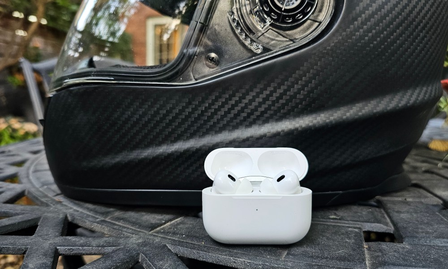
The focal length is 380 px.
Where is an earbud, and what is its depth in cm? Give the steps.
Pixel: (230, 184)
Edge pixels: (213, 180), (252, 188)
Apparent size = √((252 - 213)² + (188 - 180)²) = 40 px
Actual size ≈ 2.2 cm
Depth = focal length · actual size / apparent size = 380 · 2.2 / 40 = 20.9 cm
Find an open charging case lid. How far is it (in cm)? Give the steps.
Pixel: (256, 162)
Edge pixels: (204, 163), (307, 162)
Apparent size = √((307 - 204)² + (163 - 162)²) = 103 px
Actual size ≈ 6.4 cm
Depth = focal length · actual size / apparent size = 380 · 6.4 / 103 = 23.6 cm
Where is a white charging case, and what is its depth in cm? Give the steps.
Pixel: (256, 204)
Edge pixels: (204, 188), (310, 211)
Apparent size = √((310 - 204)² + (211 - 188)²) = 108 px
Actual size ≈ 6.0 cm
Depth = focal length · actual size / apparent size = 380 · 6.0 / 108 = 21.1 cm
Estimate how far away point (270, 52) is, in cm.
24.5
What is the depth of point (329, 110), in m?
0.251
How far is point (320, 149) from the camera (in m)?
0.257
